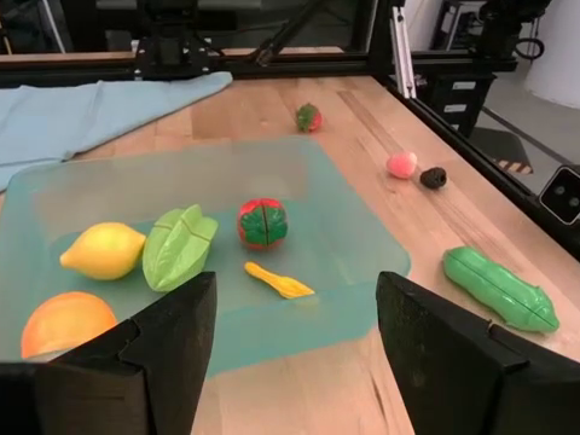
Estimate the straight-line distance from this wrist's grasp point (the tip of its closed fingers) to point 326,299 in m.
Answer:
0.119

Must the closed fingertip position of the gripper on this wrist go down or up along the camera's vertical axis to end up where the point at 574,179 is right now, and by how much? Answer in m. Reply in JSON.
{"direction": "up", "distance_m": 0.055}

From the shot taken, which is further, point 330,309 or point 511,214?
point 511,214

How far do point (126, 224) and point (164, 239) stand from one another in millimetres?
85

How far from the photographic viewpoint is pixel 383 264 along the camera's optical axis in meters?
0.283

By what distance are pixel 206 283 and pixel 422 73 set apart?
0.750 m

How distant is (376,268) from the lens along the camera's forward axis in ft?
0.961

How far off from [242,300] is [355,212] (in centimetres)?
11.1

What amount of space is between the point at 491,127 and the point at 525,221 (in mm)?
2583

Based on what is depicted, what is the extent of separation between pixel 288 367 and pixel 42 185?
0.236 m

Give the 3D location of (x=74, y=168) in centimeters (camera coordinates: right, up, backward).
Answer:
(-17.6, 4.0, -30.7)

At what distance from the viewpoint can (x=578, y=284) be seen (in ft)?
1.097

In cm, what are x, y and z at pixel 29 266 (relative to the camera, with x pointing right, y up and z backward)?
(-19.5, -3.7, -27.8)

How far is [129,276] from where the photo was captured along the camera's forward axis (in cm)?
30.3

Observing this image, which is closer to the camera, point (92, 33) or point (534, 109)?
point (92, 33)

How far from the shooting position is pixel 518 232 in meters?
0.386

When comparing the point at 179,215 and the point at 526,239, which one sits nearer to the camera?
the point at 179,215

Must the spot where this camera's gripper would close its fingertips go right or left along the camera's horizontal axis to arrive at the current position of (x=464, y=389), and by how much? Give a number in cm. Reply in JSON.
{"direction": "right", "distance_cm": 2.7}

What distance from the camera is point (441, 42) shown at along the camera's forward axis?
3.493 meters

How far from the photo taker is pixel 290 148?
0.371m

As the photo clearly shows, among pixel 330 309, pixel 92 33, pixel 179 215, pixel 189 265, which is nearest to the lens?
pixel 330 309

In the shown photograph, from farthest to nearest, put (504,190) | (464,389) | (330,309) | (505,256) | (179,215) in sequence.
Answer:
(504,190) > (505,256) > (179,215) > (330,309) > (464,389)

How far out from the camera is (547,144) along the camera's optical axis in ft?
8.208

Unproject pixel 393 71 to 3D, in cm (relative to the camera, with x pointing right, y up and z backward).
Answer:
(17.9, 25.4, -69.8)

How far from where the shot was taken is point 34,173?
0.952ft

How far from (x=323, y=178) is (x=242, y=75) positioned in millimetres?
386

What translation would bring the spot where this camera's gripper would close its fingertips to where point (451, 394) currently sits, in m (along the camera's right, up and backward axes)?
(0.027, -0.012, 0.037)
